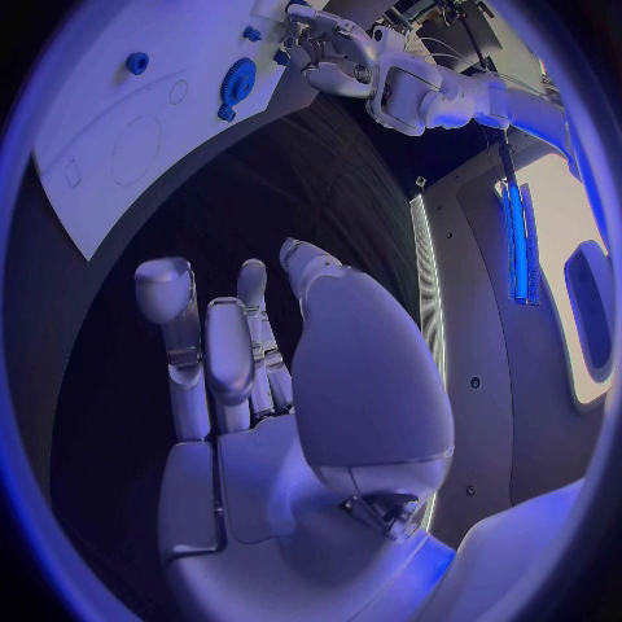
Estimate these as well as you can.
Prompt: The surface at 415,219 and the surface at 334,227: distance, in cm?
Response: 203.0 cm

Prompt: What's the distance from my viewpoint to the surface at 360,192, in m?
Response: 1.248 m

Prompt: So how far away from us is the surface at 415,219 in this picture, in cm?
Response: 215.5 cm

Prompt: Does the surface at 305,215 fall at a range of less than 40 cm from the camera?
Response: no

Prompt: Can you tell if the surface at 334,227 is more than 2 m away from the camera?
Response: no

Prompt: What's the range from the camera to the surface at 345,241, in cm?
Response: 95.6 cm

